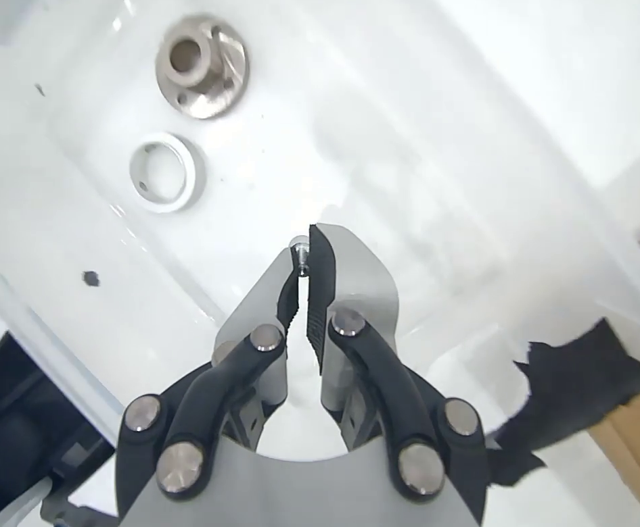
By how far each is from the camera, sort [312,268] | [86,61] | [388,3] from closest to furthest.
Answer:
[312,268], [388,3], [86,61]

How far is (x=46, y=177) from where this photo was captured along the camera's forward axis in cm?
22.2

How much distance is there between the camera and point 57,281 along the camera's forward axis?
9.47 inches

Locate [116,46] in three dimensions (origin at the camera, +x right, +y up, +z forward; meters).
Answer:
(-0.137, 0.142, 0.193)

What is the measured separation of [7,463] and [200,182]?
60.8cm

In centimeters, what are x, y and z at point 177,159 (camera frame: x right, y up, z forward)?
(-9.7, 6.7, 20.8)

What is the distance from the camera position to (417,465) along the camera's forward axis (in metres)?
0.06

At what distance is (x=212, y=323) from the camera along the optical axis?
0.768 feet

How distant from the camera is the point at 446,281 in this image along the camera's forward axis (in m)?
0.21

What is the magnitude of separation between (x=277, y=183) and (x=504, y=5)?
171 millimetres

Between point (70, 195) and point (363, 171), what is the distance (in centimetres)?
20.9

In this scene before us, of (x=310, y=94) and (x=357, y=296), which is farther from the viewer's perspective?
(x=310, y=94)

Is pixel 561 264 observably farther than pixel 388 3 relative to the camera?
Yes

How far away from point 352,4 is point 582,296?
8.92 inches

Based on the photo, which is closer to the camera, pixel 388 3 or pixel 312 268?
pixel 312 268

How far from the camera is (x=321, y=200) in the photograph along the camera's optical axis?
205 millimetres

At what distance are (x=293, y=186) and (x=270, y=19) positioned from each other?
0.342 ft

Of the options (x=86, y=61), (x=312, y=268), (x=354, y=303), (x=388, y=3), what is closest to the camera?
(x=354, y=303)

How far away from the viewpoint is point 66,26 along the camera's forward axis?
0.19m

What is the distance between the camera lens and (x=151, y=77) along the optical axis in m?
0.20

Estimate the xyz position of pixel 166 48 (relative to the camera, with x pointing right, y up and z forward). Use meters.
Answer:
(-0.095, 0.129, 0.179)

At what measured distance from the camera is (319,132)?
19.4 centimetres

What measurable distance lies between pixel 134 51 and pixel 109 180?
0.291 ft
